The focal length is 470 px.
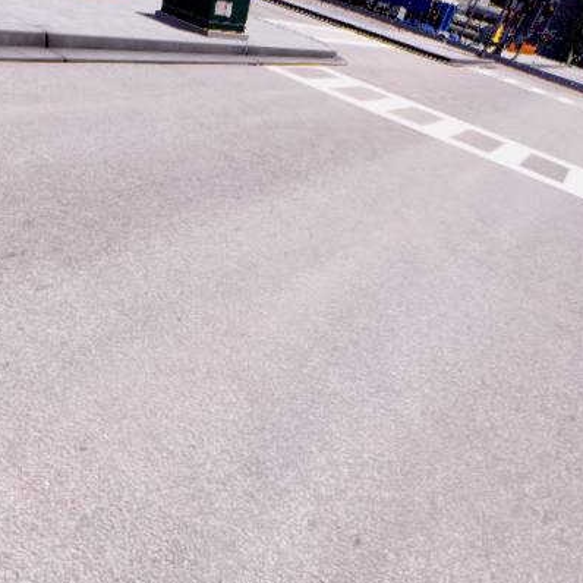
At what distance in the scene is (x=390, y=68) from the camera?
17038mm

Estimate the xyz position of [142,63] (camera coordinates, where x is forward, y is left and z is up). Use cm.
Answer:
(800, 251, 375)

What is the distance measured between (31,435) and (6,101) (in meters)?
4.48

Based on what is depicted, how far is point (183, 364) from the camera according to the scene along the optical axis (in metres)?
2.55

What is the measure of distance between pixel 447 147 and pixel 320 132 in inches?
114

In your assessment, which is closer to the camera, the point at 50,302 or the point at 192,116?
the point at 50,302

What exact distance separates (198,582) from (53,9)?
9698 millimetres

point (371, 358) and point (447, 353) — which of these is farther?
point (447, 353)

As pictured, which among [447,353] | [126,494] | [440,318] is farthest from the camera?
[440,318]

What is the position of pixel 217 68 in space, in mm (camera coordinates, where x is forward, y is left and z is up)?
(9353, 1470, 4228)

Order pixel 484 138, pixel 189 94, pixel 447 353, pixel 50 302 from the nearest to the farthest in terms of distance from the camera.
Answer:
pixel 50 302
pixel 447 353
pixel 189 94
pixel 484 138

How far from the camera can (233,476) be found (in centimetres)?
205

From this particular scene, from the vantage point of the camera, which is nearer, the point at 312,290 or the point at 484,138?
the point at 312,290

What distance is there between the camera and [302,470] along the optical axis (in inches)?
86.4

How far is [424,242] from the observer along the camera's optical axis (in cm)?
503

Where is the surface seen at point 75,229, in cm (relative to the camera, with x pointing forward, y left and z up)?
(334, 158, 44)

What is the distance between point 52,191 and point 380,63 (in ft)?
52.5

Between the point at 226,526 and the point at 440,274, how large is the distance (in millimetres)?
3299

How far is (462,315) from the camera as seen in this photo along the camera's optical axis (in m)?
3.96

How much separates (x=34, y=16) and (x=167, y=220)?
19.5 feet

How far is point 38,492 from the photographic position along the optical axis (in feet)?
5.61

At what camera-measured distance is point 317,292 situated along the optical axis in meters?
3.60

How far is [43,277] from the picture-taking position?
9.16 ft
